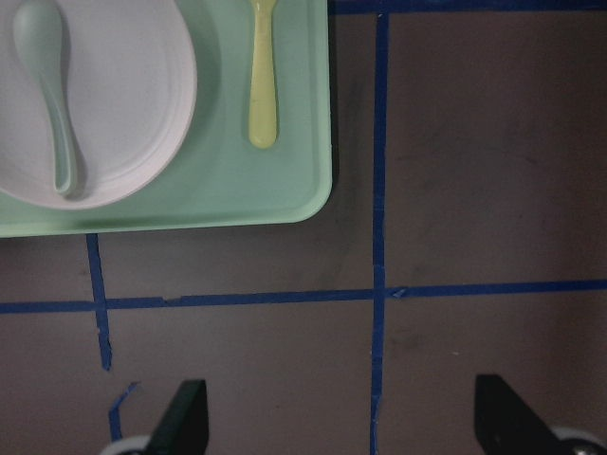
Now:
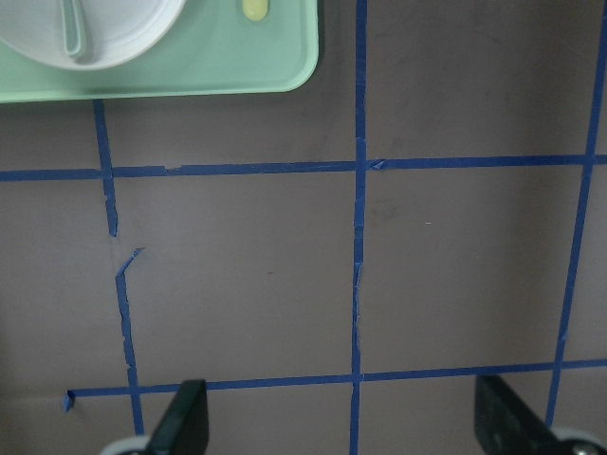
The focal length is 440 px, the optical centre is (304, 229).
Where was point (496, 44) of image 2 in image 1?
[531, 164]
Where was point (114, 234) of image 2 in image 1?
[107, 368]
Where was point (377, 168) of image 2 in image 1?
[398, 296]
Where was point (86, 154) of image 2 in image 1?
[78, 287]
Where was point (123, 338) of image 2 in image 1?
out of view
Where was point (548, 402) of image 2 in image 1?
out of view
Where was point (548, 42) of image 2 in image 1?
[589, 160]
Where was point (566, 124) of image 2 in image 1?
out of view
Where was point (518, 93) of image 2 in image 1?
[555, 215]
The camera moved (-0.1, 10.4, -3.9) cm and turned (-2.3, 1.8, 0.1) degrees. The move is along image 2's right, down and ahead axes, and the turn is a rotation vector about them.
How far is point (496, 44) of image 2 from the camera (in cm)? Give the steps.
Match in image 1: (531, 164)
Lens distortion: small
Without the rotation = (531, 164) rotated by (2.3, -1.8, -0.1) degrees = (515, 147)
Parallax in y = 147 - 44 = 103 px
Pixels from centre = 147 - 229 = -82 px
Depth = (focal length × move down - pixels from centre × move ahead) / parallax = (440 × 10.4 - (-82) × (-3.9)) / 103 = (4576 - 319.8) / 103 = 4256.2 / 103 = 41.3 cm
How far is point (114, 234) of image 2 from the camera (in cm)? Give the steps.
Match in image 1: (107, 368)
Lens distortion: small
Without the rotation = (107, 368) rotated by (2.3, -1.8, -0.1) degrees = (93, 351)
Parallax in y = 351 - 234 = 117 px
Pixels from centre = 351 - 229 = 122 px
Depth = (focal length × move down - pixels from centre × move ahead) / parallax = (440 × 10.4 - 122 × (-3.9)) / 117 = (4576 - (-475.8)) / 117 = 5051.8 / 117 = 43.2 cm
